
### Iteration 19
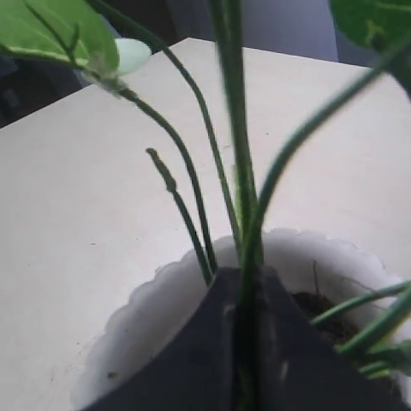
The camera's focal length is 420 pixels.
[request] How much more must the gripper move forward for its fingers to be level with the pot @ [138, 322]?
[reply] about 3.3 centimeters

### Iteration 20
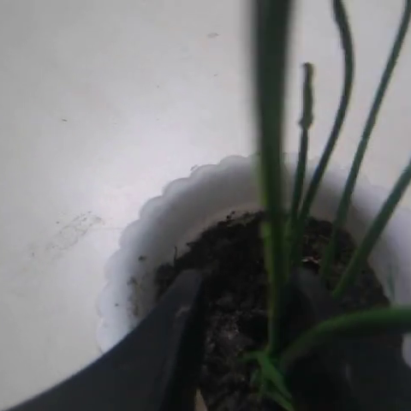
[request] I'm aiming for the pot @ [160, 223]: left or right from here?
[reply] left
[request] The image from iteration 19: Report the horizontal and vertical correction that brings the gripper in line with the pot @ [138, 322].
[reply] 4.2 centimeters left, then 3.4 centimeters down
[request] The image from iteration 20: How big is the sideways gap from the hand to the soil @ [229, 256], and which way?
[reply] 0.7 centimeters left
